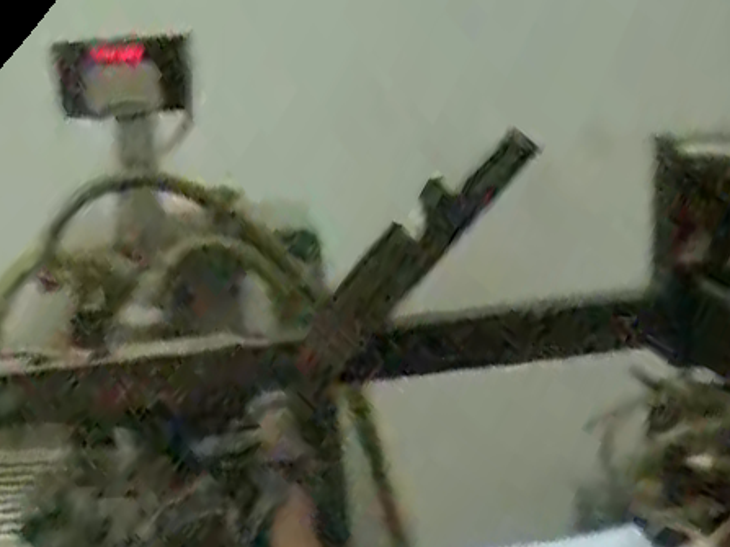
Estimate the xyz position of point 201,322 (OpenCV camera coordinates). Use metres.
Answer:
(-0.178, 0.053, 1.112)

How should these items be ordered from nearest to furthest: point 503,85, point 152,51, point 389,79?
point 503,85, point 152,51, point 389,79

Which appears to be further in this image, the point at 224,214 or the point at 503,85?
the point at 224,214

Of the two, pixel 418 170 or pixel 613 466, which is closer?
pixel 613 466

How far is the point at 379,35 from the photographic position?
109.1 cm

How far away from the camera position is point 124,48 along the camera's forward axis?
100.8 cm

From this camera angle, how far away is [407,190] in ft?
3.690

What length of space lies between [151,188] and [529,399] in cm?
44.1

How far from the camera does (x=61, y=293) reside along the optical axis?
0.992 metres

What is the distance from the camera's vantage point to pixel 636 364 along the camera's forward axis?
0.879m

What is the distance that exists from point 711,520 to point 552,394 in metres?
0.173

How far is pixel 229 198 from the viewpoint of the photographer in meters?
1.178

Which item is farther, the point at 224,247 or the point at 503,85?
the point at 224,247

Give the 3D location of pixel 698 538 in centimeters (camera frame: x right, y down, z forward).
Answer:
(27.6, 22.0, 84.4)

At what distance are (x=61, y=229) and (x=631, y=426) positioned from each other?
1.884ft

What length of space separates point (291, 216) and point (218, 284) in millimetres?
273

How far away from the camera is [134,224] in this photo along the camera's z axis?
1.060 metres

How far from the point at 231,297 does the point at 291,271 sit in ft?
0.249

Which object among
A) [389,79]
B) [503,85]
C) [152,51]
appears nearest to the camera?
[503,85]

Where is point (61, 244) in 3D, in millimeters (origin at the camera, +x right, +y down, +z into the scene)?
(-301, -29, 1010)

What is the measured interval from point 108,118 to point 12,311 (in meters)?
0.216

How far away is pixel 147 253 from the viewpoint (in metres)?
1.084

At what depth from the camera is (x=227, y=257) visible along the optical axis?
1.090 metres
